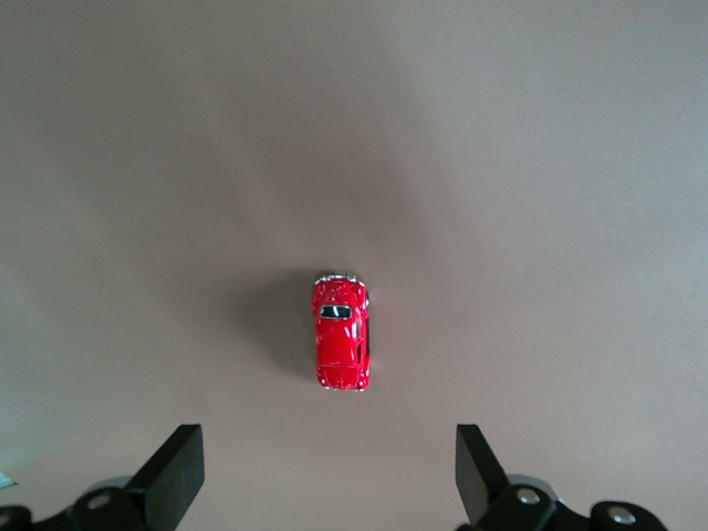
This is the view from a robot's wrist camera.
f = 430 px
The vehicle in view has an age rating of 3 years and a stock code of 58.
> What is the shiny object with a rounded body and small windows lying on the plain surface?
A toy car
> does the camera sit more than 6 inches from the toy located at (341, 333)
Yes
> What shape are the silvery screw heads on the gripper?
Round
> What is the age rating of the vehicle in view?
3 years
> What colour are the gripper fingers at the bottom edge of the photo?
Black
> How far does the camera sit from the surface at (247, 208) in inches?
13.5
